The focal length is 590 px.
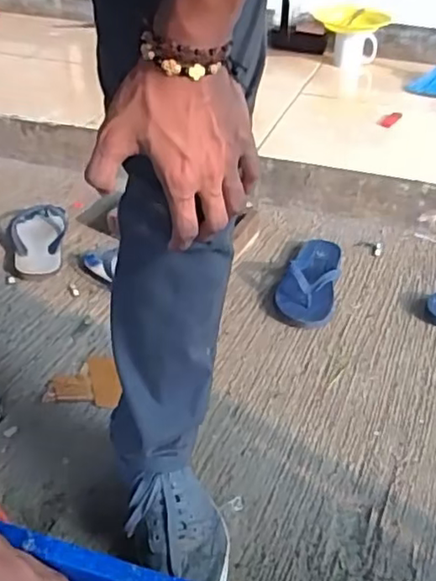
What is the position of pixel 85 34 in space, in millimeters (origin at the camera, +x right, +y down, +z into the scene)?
(-484, -923, 2307)

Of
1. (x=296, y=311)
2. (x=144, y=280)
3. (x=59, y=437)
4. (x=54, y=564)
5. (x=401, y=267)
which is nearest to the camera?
(x=54, y=564)

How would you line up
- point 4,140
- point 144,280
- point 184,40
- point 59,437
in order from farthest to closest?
1. point 4,140
2. point 59,437
3. point 144,280
4. point 184,40

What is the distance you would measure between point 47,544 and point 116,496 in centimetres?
25.5

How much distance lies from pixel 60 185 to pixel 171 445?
3.099 ft

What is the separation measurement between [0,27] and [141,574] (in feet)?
7.061

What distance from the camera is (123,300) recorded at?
2.001 feet

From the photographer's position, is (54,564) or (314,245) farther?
(314,245)

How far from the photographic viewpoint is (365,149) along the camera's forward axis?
5.914ft

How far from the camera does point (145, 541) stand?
2.095 feet

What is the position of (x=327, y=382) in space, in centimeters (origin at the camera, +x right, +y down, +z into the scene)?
(16.8, 14.5, 89.1)

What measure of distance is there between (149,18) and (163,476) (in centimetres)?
45.5

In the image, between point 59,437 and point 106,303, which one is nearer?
point 59,437

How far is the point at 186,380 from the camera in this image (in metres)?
0.613

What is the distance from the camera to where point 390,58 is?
1.791 meters

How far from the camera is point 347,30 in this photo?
177.8 cm

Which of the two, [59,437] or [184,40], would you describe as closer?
[184,40]

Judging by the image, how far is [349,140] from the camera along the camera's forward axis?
1.812 m

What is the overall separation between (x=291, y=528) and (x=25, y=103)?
1.941 metres

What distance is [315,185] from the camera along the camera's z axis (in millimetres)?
1277

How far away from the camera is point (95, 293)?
1076 millimetres

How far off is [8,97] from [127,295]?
5.957 ft

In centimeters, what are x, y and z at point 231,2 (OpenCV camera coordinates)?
(0.9, -18.0, 39.7)
